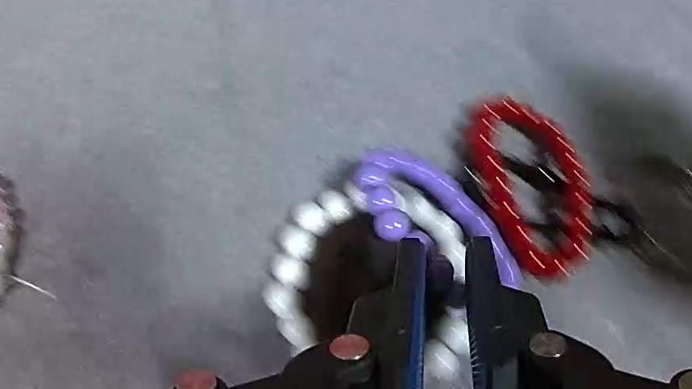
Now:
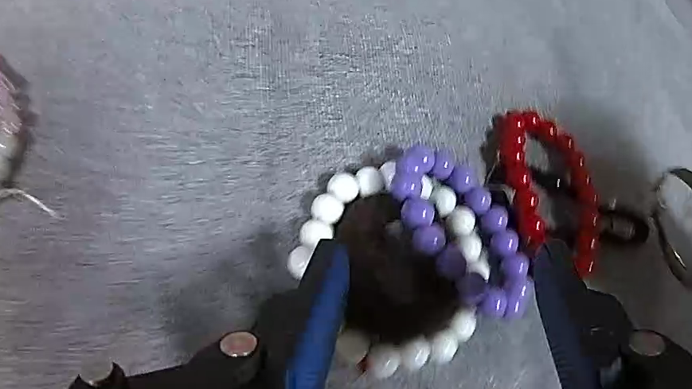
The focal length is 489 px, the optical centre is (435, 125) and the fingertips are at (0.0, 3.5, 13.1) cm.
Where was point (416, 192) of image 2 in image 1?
[388, 206]
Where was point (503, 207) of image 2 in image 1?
[480, 206]
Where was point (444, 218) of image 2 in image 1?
[422, 227]
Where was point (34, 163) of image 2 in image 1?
[29, 254]
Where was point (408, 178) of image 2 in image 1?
[377, 195]
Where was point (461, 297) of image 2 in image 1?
[447, 304]
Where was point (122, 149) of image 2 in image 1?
[103, 226]
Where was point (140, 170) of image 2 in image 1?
[122, 242]
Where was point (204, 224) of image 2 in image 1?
[186, 280]
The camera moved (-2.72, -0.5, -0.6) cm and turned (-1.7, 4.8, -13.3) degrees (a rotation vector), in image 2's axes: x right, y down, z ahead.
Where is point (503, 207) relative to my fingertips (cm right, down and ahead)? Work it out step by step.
In image 1: (480, 206)
Lens distortion: small
Corrected for the turn = (480, 206) rotated by (1.7, -4.8, 13.3) degrees = (421, 194)
Disparity in x = 421 - 503 = -82 px
Pixels from centre = 421 - 435 = -14 px
Depth = (focal length * move right - pixels from centre * move ahead) / disparity = (489 * (-2.72) - (-14) * (-0.6)) / (-82) = (-1330.08 - 8.4) / (-82) = -1338.48 / (-82) = 16.3 cm
Right of the camera = (x - centre x) * depth / focal length = (503 - 435) * 16.3 / 489 = 2.3 cm
Down from the camera = (y - centre y) * depth / focal length = (207 - 125) * 16.3 / 489 = 2.7 cm
Offset = (right, down, depth) - fingertips = (2.3, 2.7, 16.3) - (0.0, 3.5, 13.1) = (2.3, -0.8, 3.2) cm
Between the fingers? no
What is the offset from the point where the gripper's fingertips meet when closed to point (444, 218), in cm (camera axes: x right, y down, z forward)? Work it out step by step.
In image 1: (422, 227)
Lens distortion: small
Corrected for the turn = (422, 227) rotated by (1.7, -4.8, 13.3) degrees = (360, 202)
Disparity in x = 360 - 444 = -84 px
Pixels from centre = 360 - 435 = -75 px
Depth = (focal length * move right - pixels from centre * move ahead) / disparity = (489 * (-2.72) - (-75) * (-0.6)) / (-84) = (-1330.08 - 45) / (-84) = -1375.08 / (-84) = 16.4 cm
Right of the camera = (x - centre x) * depth / focal length = (444 - 435) * 16.4 / 489 = 0.3 cm
Down from the camera = (y - centre y) * depth / focal length = (218 - 125) * 16.4 / 489 = 3.1 cm
Offset = (right, down, depth) - fingertips = (0.3, 3.1, 16.4) - (0.0, 3.5, 13.1) = (0.3, -0.4, 3.3) cm
Between the fingers? no
